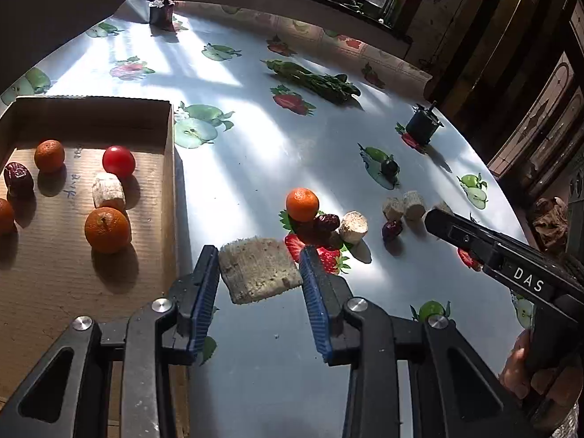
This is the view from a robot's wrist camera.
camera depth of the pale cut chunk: 102 millimetres
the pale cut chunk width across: 31 millimetres
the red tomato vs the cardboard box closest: the cardboard box
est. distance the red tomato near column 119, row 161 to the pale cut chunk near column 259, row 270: 176 millimetres
